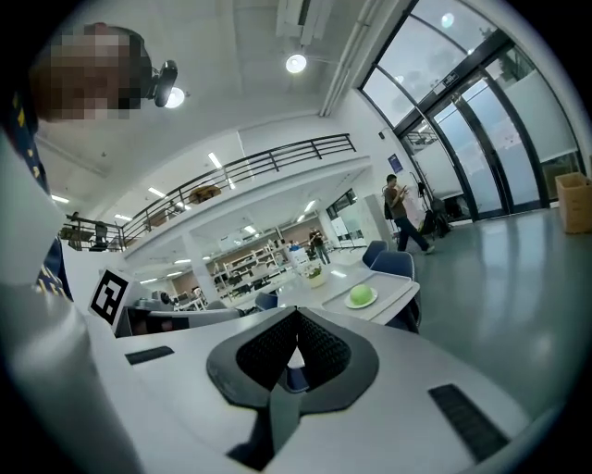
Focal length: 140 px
1. Which is the closer of the two, the spot at pixel (245,132) or the spot at pixel (387,278)?
the spot at pixel (387,278)
2. Could you work out the distance between the spot at pixel (358,306) and the spot at pixel (245,132)?
Somewhere around 189 inches.
3. What is the depth value of the spot at pixel (386,310)?
It's 17 inches away.
4. Range to the spot at pixel (311,136)?
Roughly 144 inches.
5. Please report how much more distance separates the camera from the spot at pixel (346,268) than from the spot at pixel (358,306).
Around 24 inches deeper.
6. What depth would a depth sensor at the camera report for the spot at pixel (392,201)?
110 inches, roughly.
7. I'd like to know the distance between the spot at pixel (386,310) and the spot at pixel (311,136).
Somewhere around 185 inches.
